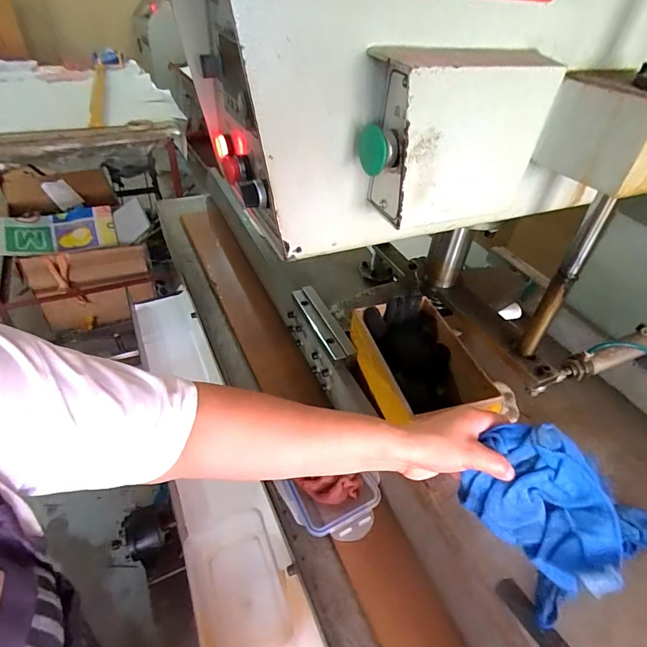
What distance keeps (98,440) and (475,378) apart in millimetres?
480

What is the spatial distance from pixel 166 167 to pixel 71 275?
3.927 feet

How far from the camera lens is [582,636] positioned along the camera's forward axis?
17.59 inches

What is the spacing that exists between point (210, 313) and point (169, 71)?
221.1 centimetres

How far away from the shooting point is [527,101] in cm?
34.9

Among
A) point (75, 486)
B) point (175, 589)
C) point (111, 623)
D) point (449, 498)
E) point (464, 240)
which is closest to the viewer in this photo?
point (75, 486)

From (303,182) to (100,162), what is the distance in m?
2.095

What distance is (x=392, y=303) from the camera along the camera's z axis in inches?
24.84

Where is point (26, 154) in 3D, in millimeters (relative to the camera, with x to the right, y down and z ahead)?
(-834, -475, 1165)

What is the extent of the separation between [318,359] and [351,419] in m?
0.285

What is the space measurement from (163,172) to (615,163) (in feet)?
8.735

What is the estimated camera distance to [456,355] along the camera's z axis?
0.605 m

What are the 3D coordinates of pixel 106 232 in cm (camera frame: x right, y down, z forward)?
(-89.2, -37.3, 171.2)

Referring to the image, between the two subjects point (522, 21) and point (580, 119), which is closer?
point (522, 21)

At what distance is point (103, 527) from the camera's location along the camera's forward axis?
1.236 meters

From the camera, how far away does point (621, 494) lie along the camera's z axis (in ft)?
1.939

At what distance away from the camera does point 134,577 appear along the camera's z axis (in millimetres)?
1213

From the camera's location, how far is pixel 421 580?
0.490 metres

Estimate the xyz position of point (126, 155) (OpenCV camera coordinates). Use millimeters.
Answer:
(-962, -819, 2026)

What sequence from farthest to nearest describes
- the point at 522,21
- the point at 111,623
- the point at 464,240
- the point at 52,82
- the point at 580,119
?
the point at 52,82 → the point at 111,623 → the point at 464,240 → the point at 580,119 → the point at 522,21

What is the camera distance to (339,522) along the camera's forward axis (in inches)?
20.60

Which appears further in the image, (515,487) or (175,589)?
(175,589)

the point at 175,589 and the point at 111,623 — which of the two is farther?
the point at 111,623
